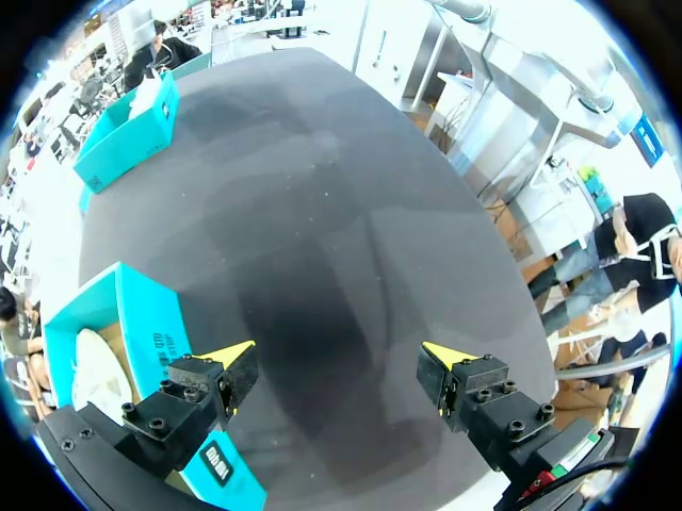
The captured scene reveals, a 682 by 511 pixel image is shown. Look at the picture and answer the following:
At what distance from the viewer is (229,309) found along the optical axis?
30.1 centimetres

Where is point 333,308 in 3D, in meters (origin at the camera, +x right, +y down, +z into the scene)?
(-0.009, 0.069, 0.322)

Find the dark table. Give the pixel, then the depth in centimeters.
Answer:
(352, 213), 38.5 centimeters

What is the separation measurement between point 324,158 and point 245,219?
0.670ft

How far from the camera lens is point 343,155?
43.7cm

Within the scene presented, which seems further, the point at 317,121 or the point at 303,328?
the point at 317,121

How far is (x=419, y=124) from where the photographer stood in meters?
1.701

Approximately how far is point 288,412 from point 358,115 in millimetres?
658

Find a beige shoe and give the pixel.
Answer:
(91,367)

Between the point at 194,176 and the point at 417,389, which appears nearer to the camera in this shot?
the point at 417,389

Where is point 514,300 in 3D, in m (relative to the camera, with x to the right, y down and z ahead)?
(0.367, 0.084, 0.365)

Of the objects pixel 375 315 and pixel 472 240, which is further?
pixel 472 240

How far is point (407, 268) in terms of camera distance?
360mm

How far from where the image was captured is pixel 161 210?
1.126 feet

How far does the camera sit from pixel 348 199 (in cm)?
39.6

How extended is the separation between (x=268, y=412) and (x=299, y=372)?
8.0 centimetres

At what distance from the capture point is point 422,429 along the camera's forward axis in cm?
26.4

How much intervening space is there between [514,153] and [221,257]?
35.08 inches

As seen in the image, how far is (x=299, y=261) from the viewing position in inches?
13.48
